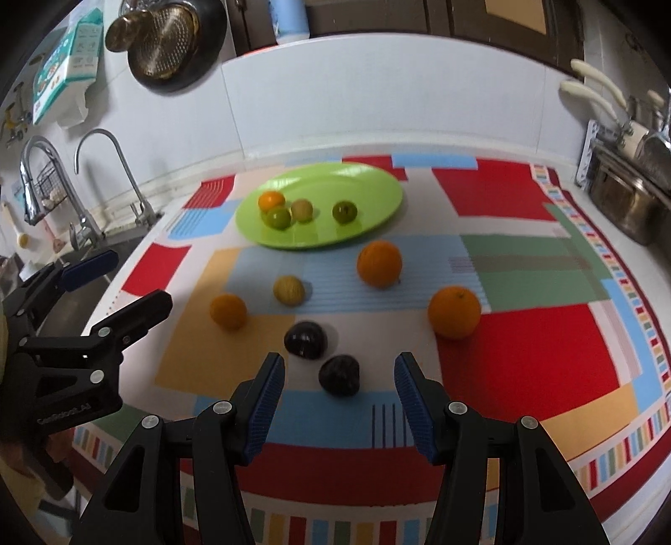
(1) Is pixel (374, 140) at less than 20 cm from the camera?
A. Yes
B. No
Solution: B.
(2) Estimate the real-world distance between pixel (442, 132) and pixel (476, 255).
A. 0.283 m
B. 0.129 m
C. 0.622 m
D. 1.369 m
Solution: A.
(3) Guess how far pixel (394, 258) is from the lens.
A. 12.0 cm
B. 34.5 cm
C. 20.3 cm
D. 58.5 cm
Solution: C.
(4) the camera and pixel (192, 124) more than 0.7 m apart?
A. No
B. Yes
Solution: A.
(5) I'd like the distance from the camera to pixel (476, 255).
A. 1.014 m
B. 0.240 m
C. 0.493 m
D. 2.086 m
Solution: B.
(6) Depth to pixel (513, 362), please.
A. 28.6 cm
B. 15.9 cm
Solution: B.
